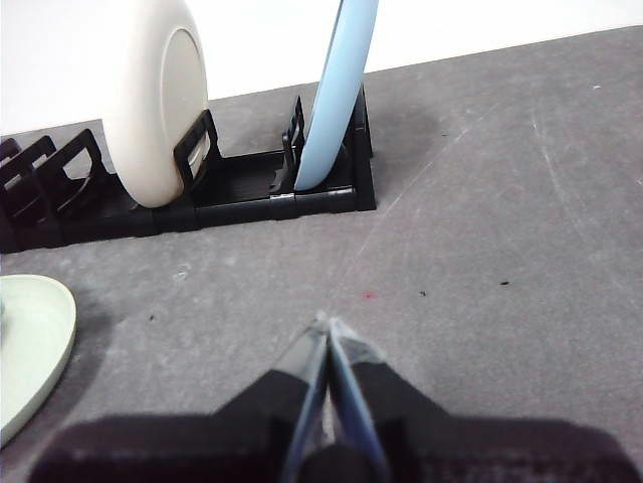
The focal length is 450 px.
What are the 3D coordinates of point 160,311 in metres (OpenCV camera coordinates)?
(-0.124, 0.052, 0.334)

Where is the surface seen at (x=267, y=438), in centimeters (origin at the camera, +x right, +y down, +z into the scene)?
(-0.7, 2.4, 5.5)

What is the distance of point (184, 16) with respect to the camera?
388 millimetres

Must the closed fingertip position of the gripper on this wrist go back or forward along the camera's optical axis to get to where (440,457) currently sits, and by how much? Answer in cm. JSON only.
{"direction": "back", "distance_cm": 8.1}

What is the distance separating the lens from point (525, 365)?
242 millimetres

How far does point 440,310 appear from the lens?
286mm

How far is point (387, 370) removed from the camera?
97 millimetres

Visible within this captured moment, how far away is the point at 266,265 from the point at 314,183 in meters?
0.08

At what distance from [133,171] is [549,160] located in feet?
1.17

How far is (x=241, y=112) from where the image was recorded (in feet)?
2.21

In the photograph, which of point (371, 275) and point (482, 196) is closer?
point (371, 275)

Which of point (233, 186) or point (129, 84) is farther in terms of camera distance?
point (233, 186)

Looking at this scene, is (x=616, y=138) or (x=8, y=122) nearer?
(x=616, y=138)

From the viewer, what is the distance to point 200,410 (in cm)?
25.6

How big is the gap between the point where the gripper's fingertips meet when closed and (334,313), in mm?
168

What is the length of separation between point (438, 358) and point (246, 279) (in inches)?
6.23

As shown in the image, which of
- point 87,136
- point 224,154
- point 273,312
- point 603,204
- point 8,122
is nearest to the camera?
point 273,312

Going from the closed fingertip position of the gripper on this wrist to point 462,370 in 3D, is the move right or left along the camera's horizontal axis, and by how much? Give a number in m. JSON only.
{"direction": "right", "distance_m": 0.072}

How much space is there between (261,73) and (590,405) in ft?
2.12

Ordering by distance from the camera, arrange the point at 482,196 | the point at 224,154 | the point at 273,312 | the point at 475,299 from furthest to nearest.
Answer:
the point at 224,154 → the point at 482,196 → the point at 273,312 → the point at 475,299

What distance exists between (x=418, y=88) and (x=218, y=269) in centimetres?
41.0

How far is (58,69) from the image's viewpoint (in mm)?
725

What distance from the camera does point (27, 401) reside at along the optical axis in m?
0.25

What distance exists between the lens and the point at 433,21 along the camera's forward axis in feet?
2.24

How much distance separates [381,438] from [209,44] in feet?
2.39

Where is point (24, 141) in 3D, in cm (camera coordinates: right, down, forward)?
(-50.4, -16.3, 75.2)

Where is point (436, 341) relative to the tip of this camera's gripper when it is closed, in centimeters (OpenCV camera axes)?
(6.3, 3.4, 13.2)
